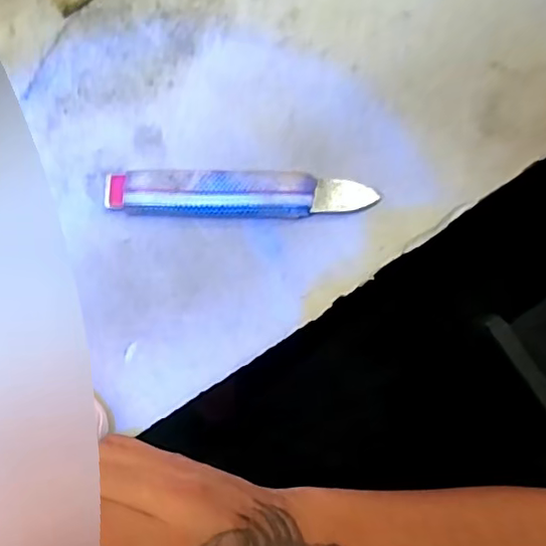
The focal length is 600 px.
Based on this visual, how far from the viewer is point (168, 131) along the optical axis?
0.391 meters

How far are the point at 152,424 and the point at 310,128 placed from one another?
8.34 inches

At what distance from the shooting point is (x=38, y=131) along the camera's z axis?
385 mm

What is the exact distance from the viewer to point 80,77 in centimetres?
39.0

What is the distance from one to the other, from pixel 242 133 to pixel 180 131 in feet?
0.128

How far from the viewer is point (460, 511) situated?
31.3 cm

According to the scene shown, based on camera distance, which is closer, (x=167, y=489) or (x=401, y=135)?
(x=167, y=489)

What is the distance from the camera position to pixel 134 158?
0.389 meters

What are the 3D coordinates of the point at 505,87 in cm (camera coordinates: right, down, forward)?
(13.4, -10.6, 40.9)

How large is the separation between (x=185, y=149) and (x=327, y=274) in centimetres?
11.9

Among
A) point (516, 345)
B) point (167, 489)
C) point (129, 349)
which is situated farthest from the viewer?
point (516, 345)

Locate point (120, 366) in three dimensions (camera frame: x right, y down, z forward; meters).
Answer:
(-0.101, 0.061, 0.377)

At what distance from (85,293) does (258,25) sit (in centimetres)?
19.6

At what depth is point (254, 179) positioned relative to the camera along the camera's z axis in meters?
0.385

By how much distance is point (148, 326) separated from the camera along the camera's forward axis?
1.254ft

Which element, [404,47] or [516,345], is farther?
[516,345]

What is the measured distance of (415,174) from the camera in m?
0.398

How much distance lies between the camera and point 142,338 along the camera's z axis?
1.251 ft

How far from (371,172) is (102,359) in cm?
20.6

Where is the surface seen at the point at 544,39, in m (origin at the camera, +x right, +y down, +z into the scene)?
(0.155, -0.133, 0.414)

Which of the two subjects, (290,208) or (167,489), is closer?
(167,489)

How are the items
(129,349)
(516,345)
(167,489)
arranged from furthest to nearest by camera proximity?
(516,345)
(129,349)
(167,489)
